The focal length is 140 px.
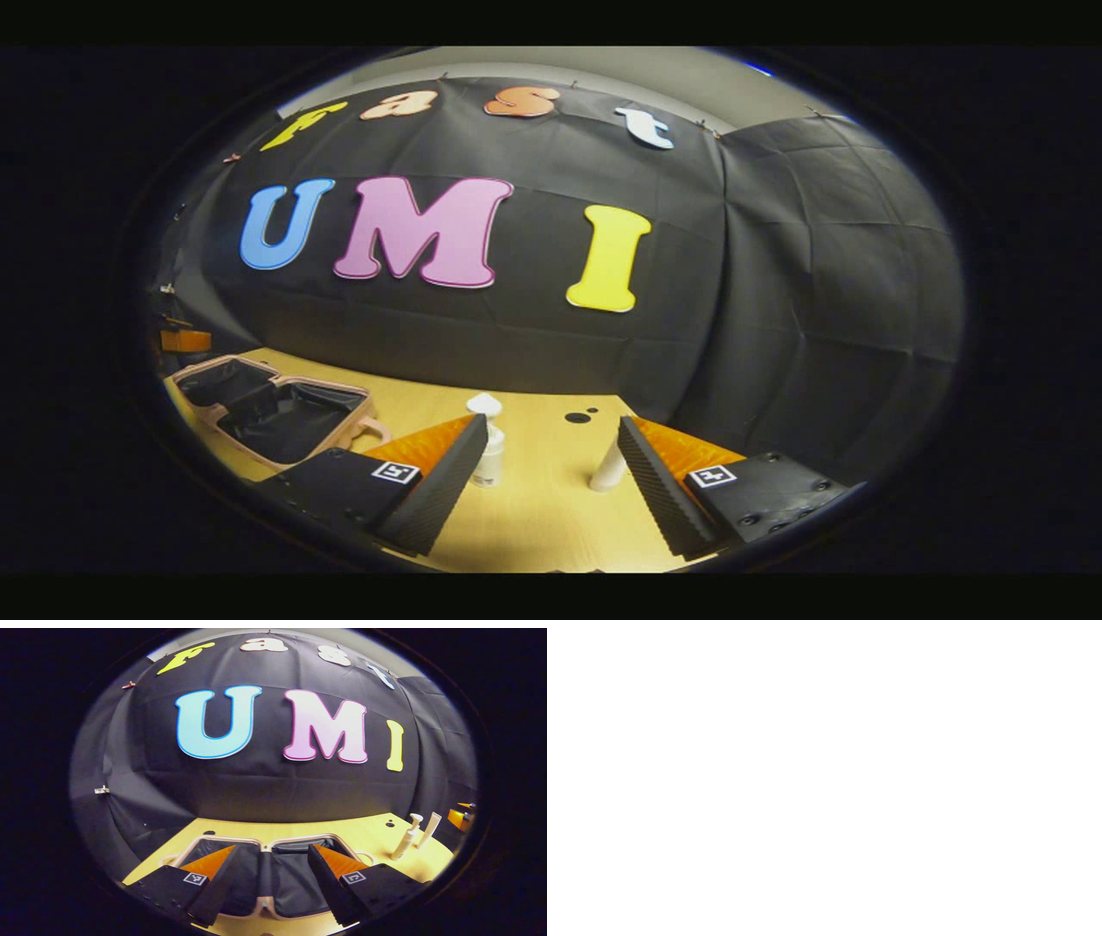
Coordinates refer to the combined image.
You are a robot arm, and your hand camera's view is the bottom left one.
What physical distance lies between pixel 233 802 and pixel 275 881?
37.4 cm

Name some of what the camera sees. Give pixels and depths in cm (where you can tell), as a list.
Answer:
- wooden table (363,837): 44.9 cm
- white pump bottle (407,837)
- white tube (429,828)
- suitcase (294,884): 24.9 cm

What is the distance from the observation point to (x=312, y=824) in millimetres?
589

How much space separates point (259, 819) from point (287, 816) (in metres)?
0.119

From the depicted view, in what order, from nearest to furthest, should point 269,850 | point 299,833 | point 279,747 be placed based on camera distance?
point 269,850
point 279,747
point 299,833

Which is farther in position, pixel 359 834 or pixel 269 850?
pixel 359 834

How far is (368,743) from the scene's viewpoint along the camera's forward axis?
0.455 metres

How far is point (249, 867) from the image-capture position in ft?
0.929

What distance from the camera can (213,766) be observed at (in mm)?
450

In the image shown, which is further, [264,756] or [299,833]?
[299,833]

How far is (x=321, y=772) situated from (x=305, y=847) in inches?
11.87

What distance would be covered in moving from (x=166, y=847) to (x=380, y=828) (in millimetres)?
939

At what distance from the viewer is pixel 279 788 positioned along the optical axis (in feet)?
1.664

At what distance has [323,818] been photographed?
0.588 m

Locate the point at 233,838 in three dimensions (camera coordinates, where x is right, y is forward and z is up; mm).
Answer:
(-125, 390, -192)

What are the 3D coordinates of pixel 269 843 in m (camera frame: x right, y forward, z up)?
(-0.010, 0.376, -0.194)

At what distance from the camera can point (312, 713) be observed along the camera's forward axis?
406 millimetres

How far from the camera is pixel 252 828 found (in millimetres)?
552
